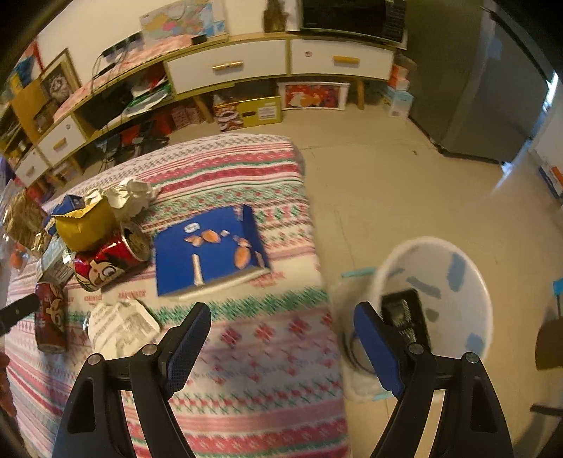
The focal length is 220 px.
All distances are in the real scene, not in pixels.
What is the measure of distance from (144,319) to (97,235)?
0.090 metres

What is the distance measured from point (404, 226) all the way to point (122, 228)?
2.188 ft

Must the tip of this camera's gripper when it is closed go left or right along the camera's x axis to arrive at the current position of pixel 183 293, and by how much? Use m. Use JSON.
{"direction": "left", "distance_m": 0.089}

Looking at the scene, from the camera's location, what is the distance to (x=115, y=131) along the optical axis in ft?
2.297

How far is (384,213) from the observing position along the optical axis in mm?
601

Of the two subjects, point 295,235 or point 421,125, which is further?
point 421,125

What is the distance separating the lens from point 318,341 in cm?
16.7

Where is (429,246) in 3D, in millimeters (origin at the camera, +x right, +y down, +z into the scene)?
(175, -3, 217)

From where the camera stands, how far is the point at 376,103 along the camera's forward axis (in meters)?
0.932

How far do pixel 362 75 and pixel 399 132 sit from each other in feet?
1.062

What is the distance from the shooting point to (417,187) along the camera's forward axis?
652 mm

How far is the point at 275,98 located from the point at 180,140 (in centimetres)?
45.9

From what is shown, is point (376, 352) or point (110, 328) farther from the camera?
point (110, 328)

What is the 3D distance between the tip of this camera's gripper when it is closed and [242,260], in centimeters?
5.9

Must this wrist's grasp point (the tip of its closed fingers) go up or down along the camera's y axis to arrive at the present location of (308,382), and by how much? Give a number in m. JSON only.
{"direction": "down", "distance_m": 0.072}

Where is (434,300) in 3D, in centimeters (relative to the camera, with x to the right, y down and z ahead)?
(24.1, 8.3, 27.7)

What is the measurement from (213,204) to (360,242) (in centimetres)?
44.0

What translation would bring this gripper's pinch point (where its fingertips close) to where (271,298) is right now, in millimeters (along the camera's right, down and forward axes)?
(-11, 7, 54)

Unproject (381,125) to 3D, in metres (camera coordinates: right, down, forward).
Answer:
(0.471, -0.584, 0.834)

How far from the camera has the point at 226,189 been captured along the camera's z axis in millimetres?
236

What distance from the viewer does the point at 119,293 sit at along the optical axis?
0.183 meters

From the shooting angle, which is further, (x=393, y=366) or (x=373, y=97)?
(x=373, y=97)

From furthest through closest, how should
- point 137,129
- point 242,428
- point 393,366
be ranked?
1. point 137,129
2. point 242,428
3. point 393,366

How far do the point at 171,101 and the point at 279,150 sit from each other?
0.784 metres

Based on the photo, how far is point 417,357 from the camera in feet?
0.208

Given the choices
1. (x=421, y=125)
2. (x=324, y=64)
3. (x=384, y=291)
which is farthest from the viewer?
(x=421, y=125)

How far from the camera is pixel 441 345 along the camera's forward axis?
239mm
